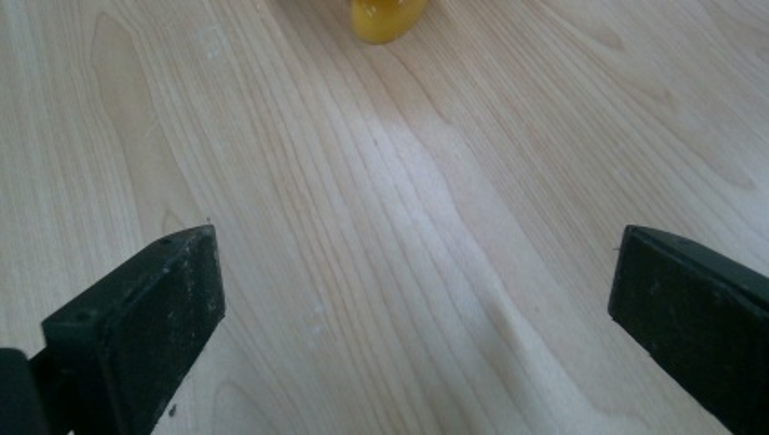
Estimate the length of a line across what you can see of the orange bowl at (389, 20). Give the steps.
Physical size ≈ 3.1 cm
Edges: (352, 22), (416, 22)
Size in pixels = 416 - 352 = 64 px
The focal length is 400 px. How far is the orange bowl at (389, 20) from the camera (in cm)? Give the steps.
Distance from the camera = focal length · physical size / size in pixels = 400 · 3.1 / 64 = 19.4 cm
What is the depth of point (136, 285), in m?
0.065
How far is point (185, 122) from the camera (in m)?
0.183
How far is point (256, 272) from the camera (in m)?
0.158
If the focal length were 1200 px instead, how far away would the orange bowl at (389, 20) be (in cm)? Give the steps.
Distance from the camera = focal length · physical size / size in pixels = 1200 · 3.1 / 64 = 58.1 cm
